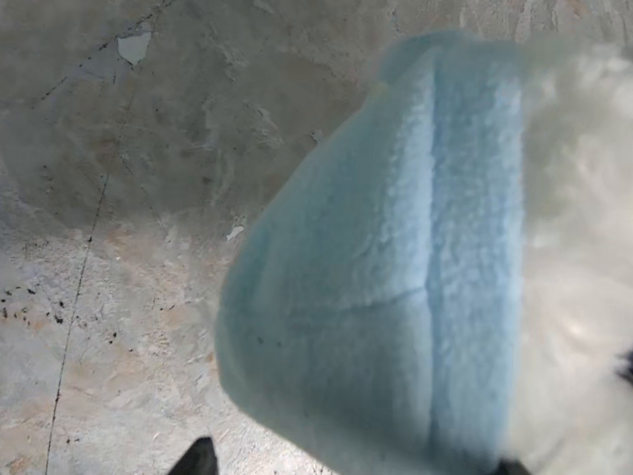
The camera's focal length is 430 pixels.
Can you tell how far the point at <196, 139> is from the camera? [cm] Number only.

25.3

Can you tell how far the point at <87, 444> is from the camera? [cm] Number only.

22.4

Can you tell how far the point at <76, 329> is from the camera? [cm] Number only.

22.5

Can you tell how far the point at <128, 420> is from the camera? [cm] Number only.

23.1

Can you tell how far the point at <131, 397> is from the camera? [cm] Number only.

23.2

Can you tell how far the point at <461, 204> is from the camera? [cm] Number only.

7.2

